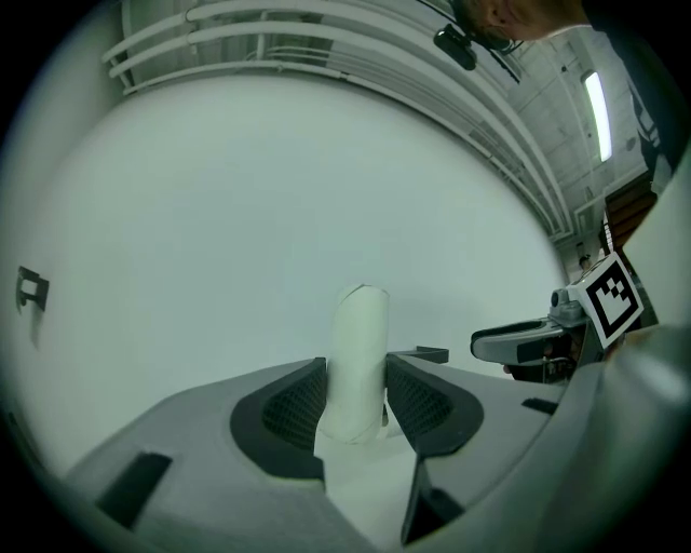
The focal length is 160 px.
point (405, 129) farther than the tube near (357, 335) by: 575mm
straight-line distance point (462, 301) to the tube near (357, 335): 440mm
point (285, 296) or point (462, 301) in front: point (285, 296)
point (476, 362) distance from viewpoint: 375mm
3D distance between point (285, 296) and point (361, 324): 199mm
additional distance point (393, 342) beyond point (361, 324): 199mm
